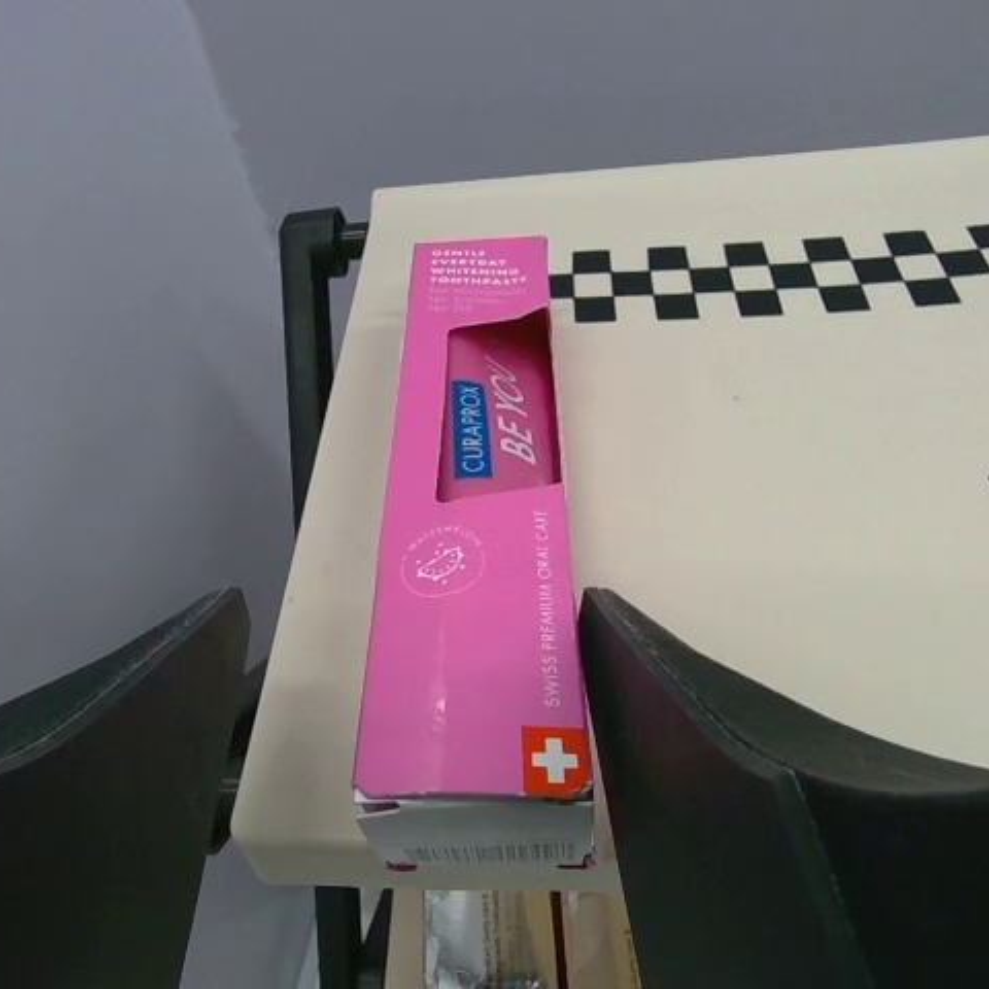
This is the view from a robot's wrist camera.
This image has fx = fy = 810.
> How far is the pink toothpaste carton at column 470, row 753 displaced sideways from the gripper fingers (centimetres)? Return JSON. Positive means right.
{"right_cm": 1.1}
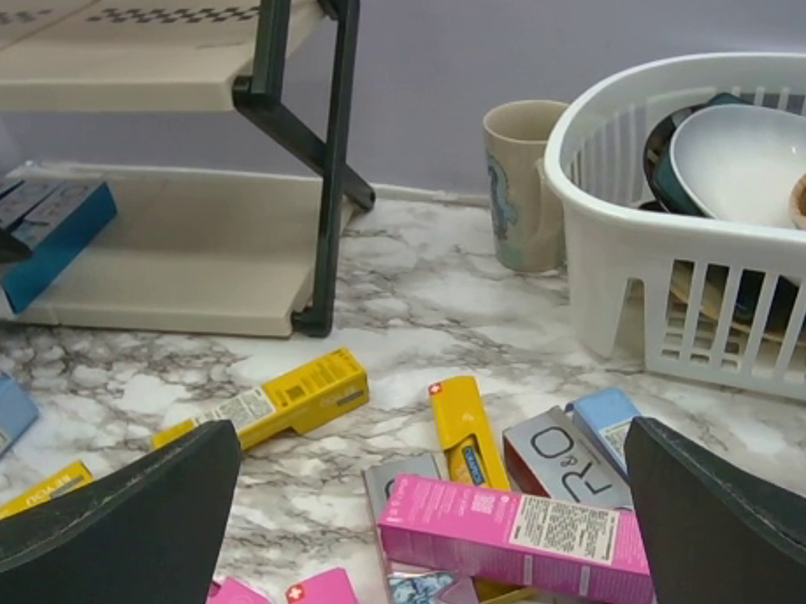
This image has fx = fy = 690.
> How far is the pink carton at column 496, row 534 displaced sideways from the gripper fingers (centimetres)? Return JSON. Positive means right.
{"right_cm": 2.8}
